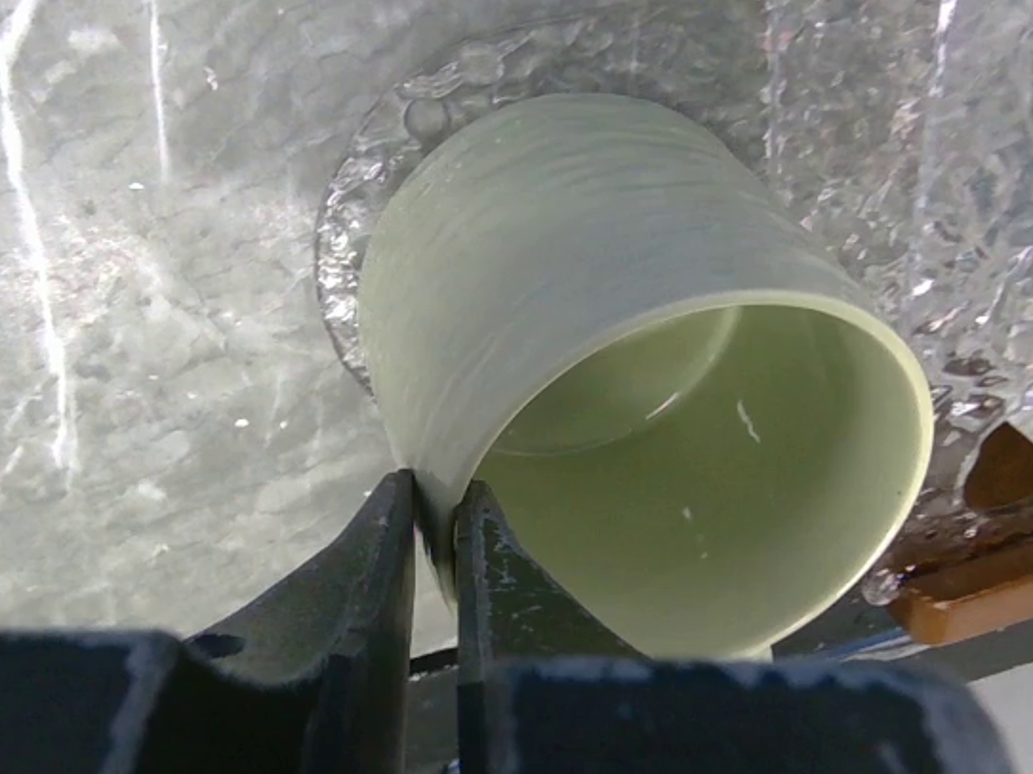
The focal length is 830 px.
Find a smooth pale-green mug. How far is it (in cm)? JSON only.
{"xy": [637, 365], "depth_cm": 20.6}
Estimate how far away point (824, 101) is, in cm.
20.2
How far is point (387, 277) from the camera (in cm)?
17.4
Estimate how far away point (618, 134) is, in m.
0.16
